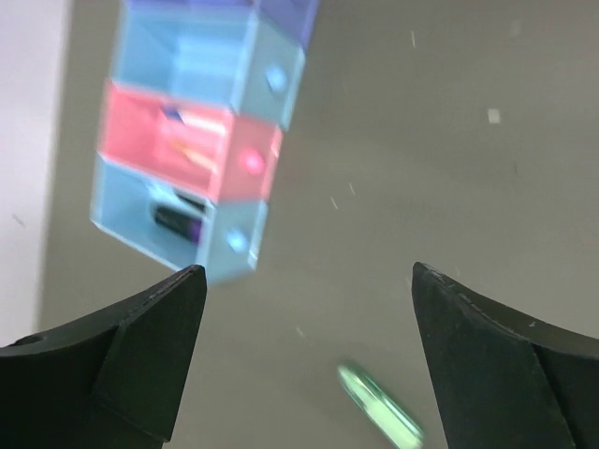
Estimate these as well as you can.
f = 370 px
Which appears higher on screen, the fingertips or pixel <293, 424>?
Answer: The fingertips
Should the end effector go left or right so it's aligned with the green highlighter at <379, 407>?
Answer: Right
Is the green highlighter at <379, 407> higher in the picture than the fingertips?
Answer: No
